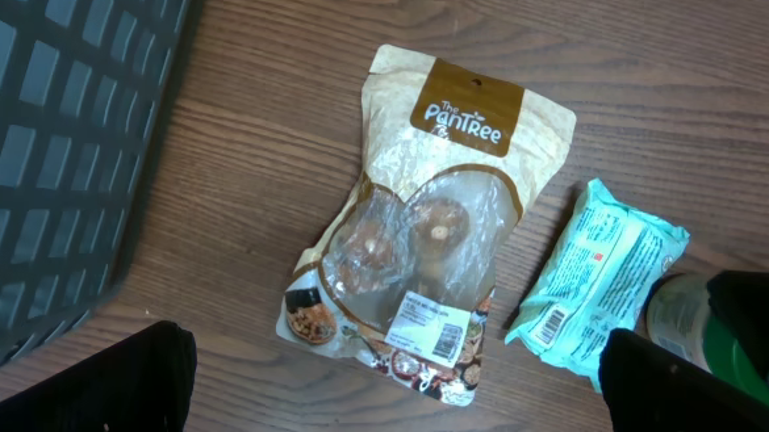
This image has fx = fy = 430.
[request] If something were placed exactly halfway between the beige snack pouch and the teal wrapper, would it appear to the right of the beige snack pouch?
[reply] Yes.
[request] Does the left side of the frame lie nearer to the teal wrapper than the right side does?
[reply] No.
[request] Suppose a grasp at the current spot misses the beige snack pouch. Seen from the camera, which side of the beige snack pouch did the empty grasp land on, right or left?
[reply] Left.
